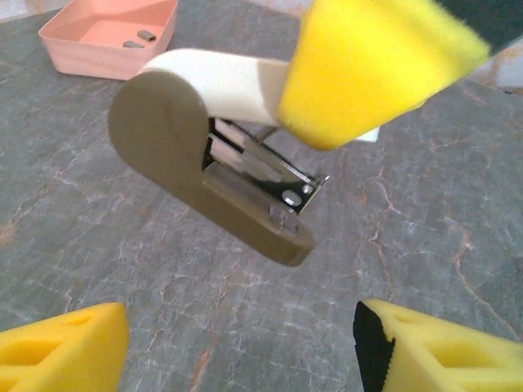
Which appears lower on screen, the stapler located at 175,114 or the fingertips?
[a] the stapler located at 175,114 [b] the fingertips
[b]
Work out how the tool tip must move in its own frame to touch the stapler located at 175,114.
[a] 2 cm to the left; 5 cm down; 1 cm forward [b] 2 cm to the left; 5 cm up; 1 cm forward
[b]
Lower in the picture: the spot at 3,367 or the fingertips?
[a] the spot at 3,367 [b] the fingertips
[a]
